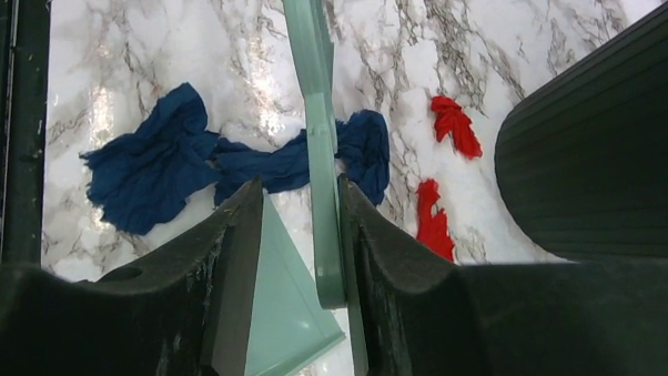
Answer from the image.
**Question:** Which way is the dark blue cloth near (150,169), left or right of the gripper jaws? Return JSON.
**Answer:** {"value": "left"}

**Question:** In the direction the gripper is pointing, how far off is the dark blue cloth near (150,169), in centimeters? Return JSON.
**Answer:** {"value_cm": 13.5}

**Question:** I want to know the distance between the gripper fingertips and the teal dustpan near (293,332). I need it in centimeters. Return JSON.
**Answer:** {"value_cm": 25.8}

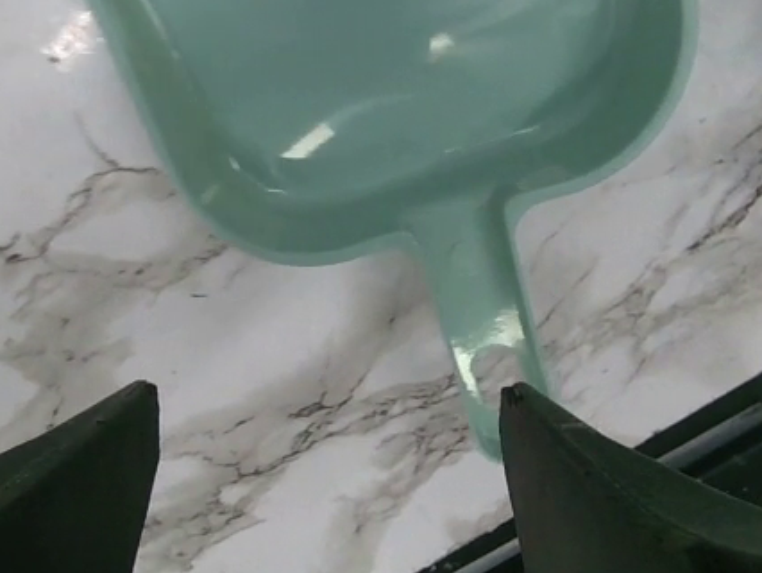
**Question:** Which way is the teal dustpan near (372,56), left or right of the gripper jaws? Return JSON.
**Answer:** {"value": "right"}

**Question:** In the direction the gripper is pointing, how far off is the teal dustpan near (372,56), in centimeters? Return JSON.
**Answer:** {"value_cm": 9.8}

